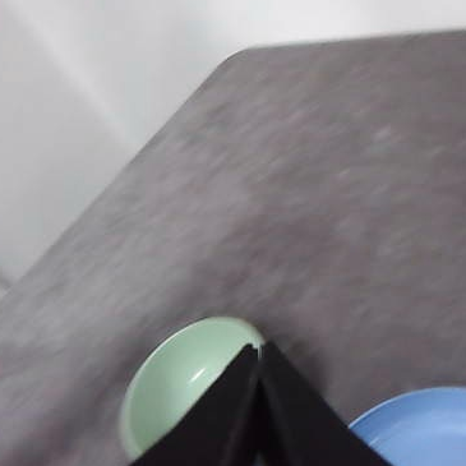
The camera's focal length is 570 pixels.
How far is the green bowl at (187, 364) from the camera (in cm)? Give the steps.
True size ≈ 13.7 cm
Edges: (120, 428), (237, 319)
Apparent size = √((237 - 120)² + (428 - 319)²) = 160 px
Depth = focal length · true size / apparent size = 570 · 13.7 / 160 = 48.8 cm
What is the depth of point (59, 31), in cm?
113.2
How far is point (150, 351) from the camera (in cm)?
61.3
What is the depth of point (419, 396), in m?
0.410
